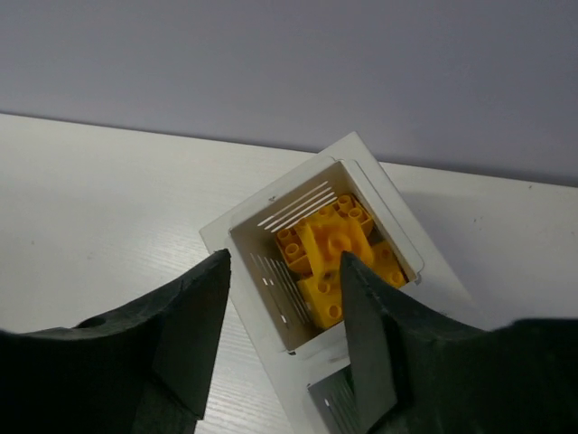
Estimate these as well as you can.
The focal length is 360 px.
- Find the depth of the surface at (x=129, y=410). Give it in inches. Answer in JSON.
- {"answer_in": 2.7}
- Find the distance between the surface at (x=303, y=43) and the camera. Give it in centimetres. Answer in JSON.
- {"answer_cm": 19.4}
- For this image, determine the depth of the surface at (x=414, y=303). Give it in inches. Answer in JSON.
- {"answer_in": 3.6}
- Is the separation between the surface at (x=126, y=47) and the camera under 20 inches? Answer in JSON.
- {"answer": true}
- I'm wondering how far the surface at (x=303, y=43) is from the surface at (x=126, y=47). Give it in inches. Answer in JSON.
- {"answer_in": 5.0}
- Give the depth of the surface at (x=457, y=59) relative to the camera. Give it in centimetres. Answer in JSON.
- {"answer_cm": 17.9}
